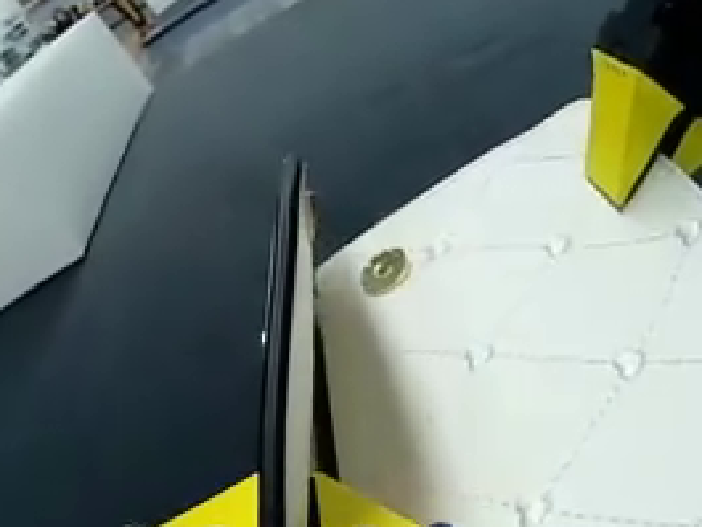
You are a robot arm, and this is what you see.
the surface at (345, 366) vs the white quilted bag located at (634, 448) farther:
The surface at (345, 366).
farther target (the surface at (377, 255), the surface at (459, 94)):
The surface at (459, 94).
depth to the surface at (221, 99):
56.1 cm.
farthest of the surface at (456, 54) and the surface at (372, 181):
The surface at (456, 54).
the surface at (554, 6) distance to camera:
37.8 cm.
point-to-point distance the surface at (456, 54)–the white quilted bag located at (634, 448):
34.1 cm.
distance between the surface at (459, 94) and the surface at (221, 99):
30.1 cm.
the surface at (345, 366) ↔ the surface at (554, 6) distance:
34.4 cm.
